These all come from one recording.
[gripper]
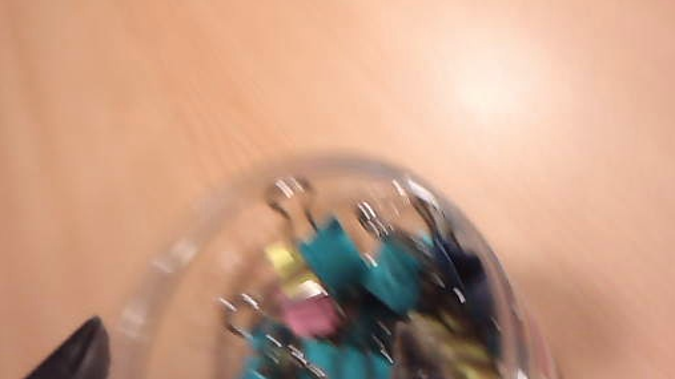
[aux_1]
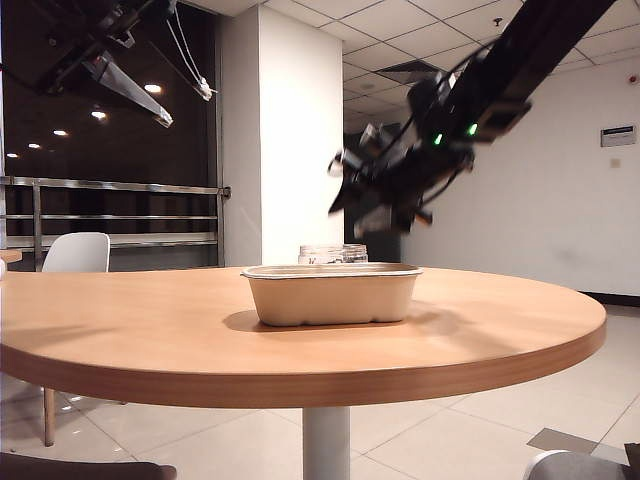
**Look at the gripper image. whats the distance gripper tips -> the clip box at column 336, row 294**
9.5 centimeters

